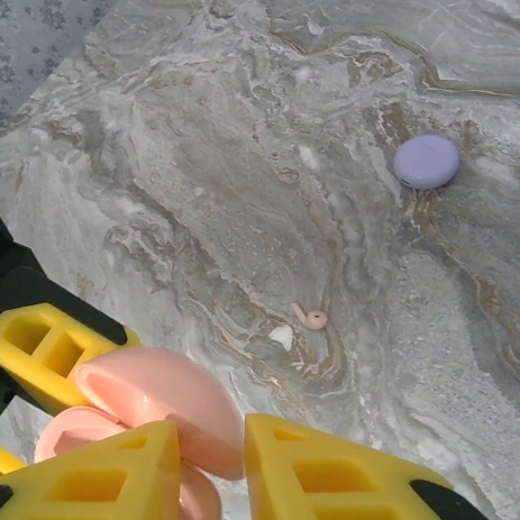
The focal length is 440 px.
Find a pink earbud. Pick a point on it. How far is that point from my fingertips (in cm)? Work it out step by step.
Where the fingertips would meet: pixel (208, 436), depth ≈ 9.3 cm
Pink earbud: pixel (316, 319), depth ≈ 35.3 cm
Forward = object depth − fingertip depth = 35.3 − 9.3 = 26.0 cm
Right of the fingertips ≈ 8.9 cm
Down from the fingertips ≈ 0.4 cm
Total distance = √(forward² + right² + down²) = √(26.0² + 8.9² + 0.4²) = 27.5 cm
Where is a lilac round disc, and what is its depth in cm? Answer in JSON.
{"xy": [428, 160], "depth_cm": 36.0}
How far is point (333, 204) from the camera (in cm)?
39.5
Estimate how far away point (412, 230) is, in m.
0.359
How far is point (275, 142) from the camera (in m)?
0.447
